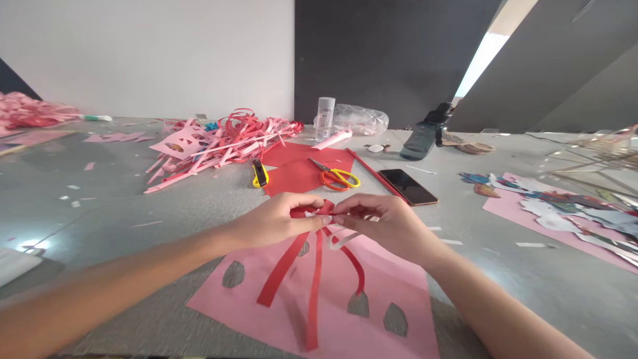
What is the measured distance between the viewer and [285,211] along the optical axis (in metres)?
0.203

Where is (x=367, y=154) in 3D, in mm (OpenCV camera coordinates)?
(181, -123, 605)

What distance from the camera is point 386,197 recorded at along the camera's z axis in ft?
0.671

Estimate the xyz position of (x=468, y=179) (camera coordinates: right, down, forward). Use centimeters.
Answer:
(45.4, -0.2, 50.5)

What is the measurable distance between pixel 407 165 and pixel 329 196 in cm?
33.5

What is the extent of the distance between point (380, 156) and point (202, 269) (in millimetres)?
610

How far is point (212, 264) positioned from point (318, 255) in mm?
176

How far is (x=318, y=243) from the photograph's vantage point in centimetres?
21.4

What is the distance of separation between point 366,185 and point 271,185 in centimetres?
25.0

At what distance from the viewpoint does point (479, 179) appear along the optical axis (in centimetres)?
50.9

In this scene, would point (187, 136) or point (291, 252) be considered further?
point (187, 136)

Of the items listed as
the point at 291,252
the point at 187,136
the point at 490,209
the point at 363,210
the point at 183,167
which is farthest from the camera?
the point at 187,136

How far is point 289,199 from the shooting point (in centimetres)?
21.6

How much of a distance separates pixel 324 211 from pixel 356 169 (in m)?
0.308

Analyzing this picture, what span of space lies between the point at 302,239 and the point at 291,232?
0.024 metres

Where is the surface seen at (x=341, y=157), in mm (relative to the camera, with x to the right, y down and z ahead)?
(76, -99, 554)

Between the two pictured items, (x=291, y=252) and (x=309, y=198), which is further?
(x=309, y=198)

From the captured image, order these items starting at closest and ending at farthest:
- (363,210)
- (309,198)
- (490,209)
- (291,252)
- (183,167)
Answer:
(291,252)
(309,198)
(363,210)
(490,209)
(183,167)

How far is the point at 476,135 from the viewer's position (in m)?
0.873

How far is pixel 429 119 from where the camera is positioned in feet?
1.591

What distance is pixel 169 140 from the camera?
0.499 m

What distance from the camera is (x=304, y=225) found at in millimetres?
193

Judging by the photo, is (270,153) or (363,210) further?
(270,153)
